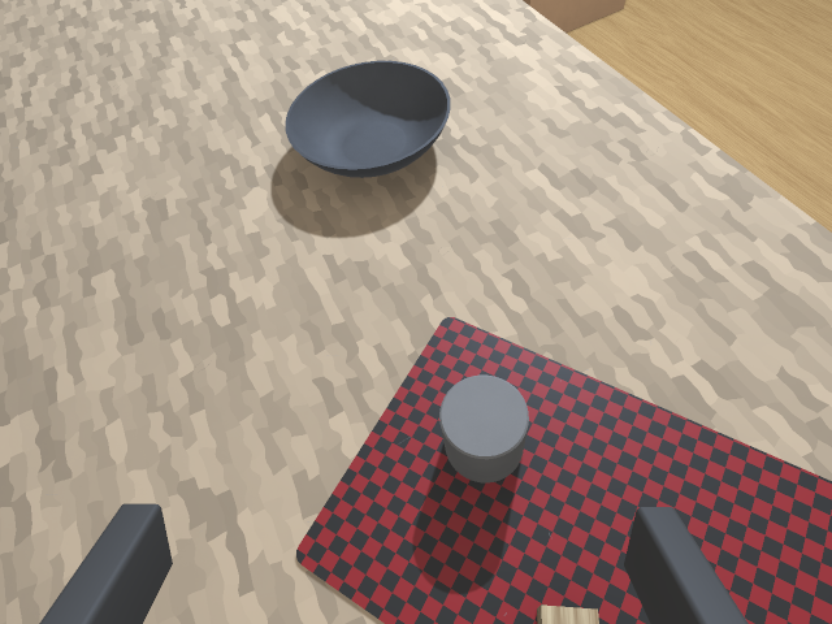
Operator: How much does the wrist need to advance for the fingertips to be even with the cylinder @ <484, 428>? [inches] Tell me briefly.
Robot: 7.0 inches in the pointing direction.
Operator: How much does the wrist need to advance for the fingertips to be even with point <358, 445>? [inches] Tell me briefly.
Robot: 8.9 inches in the pointing direction.
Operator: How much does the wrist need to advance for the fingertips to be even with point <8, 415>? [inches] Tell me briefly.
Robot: 10.9 inches in the pointing direction.
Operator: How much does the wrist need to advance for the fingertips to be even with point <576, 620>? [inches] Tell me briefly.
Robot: 4.3 inches in the pointing direction.
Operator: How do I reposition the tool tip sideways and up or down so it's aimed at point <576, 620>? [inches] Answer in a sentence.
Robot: Shift 3.5 inches right and 6.7 inches down.
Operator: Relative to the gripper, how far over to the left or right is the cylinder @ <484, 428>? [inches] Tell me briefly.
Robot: Something like 1.8 inches right.
